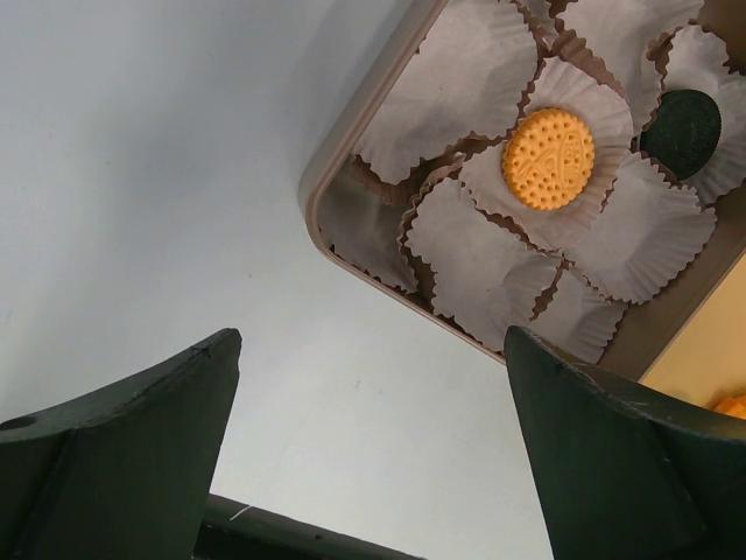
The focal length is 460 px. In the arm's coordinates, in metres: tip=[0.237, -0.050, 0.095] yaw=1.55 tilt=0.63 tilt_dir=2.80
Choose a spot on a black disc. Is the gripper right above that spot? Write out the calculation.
Black disc: pixel (682, 137)
Spot straight below the gripper: (334, 270)
Gap right in the picture ≈ 0.182 m
Gap up in the picture ≈ 0.065 m
Picture right, in the arm's axes = (cos(yaw), sin(yaw)) = (cos(1.55), sin(1.55)) = (0.021, 1.000)
Picture up, in the arm's axes = (-sin(yaw), cos(yaw)) = (-1.000, 0.021)
Move = gap right × picture right + gap up × picture up = 0.182 × (0.021, 1.000) + 0.065 × (-1.000, 0.021) = (-0.061, 0.183) m
Target = tip + move = (0.237, -0.050) + (-0.061, 0.183) = (0.176, 0.133) m
Length of the move = √((-0.061)² + 0.183²) = 0.193 m
Lined up (within 0.02 m)? 0.193 ≥ 0.02, so no
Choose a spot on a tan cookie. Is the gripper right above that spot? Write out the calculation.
Tan cookie: pixel (550, 152)
Spot straight below the gripper: (334, 270)
Gap right in the picture ≈ 0.106 m
Gap up in the picture ≈ 0.057 m
Picture right, in the arm's axes = (cos(yaw), sin(yaw)) = (cos(1.55), sin(1.55)) = (0.021, 1.000)
Picture up, in the arm's axes = (-sin(yaw), cos(yaw)) = (-1.000, 0.021)
Move = gap right × picture right + gap up × picture up = 0.106 × (0.021, 1.000) + 0.057 × (-1.000, 0.021) = (-0.055, 0.107) m
Target = tip + move = (0.237, -0.050) + (-0.055, 0.107) = (0.182, 0.057) m
Length of the move = √((-0.055)² + 0.107²) = 0.120 m
Lined up (within 0.02 m)? 0.120 ≥ 0.02, so no
